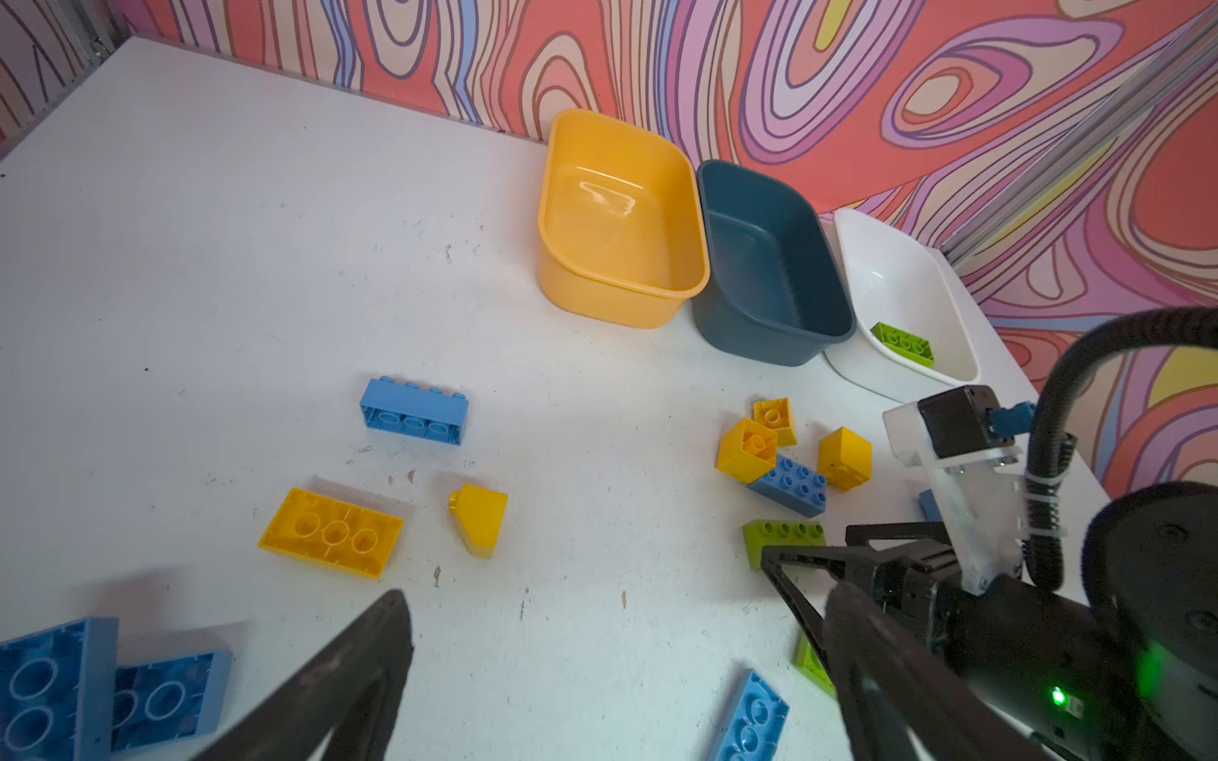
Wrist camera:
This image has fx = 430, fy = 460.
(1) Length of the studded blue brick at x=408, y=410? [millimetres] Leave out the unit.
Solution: 65
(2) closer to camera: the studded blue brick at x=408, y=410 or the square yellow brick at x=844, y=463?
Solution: studded blue brick
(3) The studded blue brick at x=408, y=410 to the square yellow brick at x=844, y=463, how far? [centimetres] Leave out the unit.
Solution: 35.7
